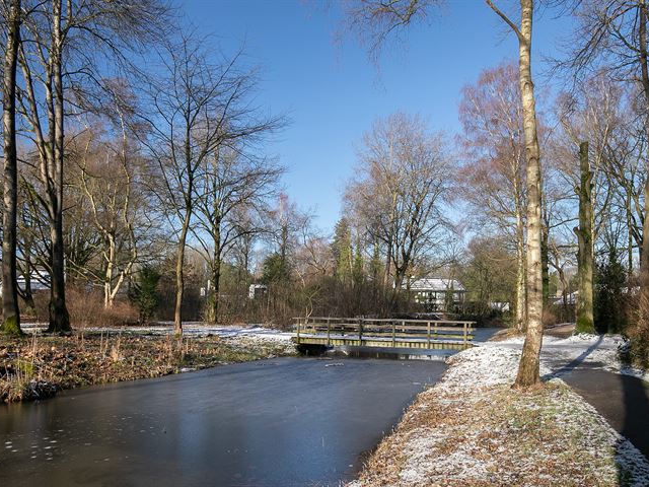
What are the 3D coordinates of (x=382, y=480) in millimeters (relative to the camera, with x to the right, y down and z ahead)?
(652, 2652, 5853)

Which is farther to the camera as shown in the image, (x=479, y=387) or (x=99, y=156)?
(x=99, y=156)

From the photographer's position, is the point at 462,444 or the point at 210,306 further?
the point at 210,306

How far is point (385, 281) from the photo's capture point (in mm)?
34783

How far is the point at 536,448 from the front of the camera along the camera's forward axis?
20.1ft

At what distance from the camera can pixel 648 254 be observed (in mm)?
14320

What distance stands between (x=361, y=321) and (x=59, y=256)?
1246 cm

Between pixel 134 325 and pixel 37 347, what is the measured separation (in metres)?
16.8

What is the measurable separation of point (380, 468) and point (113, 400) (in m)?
7.14

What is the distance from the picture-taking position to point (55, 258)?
57.3ft

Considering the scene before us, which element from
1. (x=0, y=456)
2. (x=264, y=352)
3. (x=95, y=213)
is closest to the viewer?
(x=0, y=456)

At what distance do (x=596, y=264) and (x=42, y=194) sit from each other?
1236 inches

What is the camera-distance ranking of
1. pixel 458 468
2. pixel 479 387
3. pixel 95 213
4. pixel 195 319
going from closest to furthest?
pixel 458 468 → pixel 479 387 → pixel 95 213 → pixel 195 319

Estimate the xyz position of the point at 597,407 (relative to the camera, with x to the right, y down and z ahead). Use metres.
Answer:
(4.27, 2.56, 8.20)

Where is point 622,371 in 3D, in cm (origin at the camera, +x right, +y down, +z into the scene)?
(678, 292, 1194)

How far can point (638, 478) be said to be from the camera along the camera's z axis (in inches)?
197

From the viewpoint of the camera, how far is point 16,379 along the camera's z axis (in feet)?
36.1

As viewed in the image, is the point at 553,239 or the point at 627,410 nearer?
the point at 627,410

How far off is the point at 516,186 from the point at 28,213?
86.7 feet

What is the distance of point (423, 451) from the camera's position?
21.8ft

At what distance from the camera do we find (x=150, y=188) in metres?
24.6

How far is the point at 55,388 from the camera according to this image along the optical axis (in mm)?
11811

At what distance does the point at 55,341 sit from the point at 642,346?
51.1 ft
